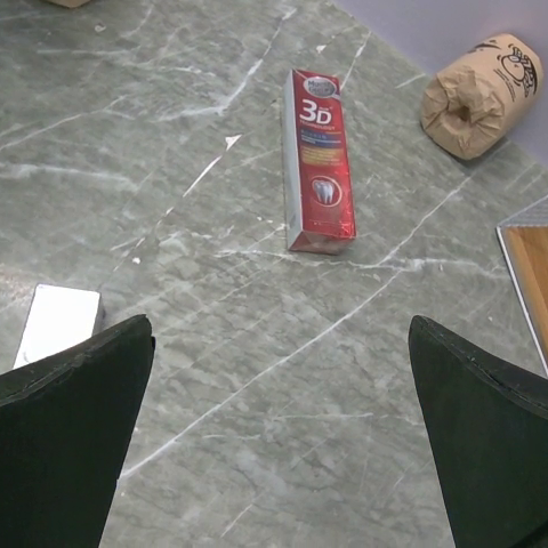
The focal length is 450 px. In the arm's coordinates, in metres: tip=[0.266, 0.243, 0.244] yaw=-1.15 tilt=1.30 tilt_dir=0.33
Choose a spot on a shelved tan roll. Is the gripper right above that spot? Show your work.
Shelved tan roll: at (477, 97)
Where the gripper would land: (199, 408)
Error right in the image ≈ 0.258 m
Error up in the image ≈ 0.321 m
Image right, in the arm's axes = (cos(yaw), sin(yaw)) = (cos(-1.15), sin(-1.15)) = (0.408, -0.913)
Image up, in the arm's axes = (-sin(yaw), cos(yaw)) = (0.913, 0.408)
Move = error right × image right + error up × image up = 0.258 × (0.408, -0.913) + 0.321 × (0.913, 0.408) = (0.398, -0.105) m
New position = tip + move = (0.266, 0.243) + (0.398, -0.105) = (0.664, 0.138) m
Distance to move = √(0.398² + (-0.105)²) = 0.412 m
Lined up (within 0.02 m)? 0.412 ≥ 0.02, so no
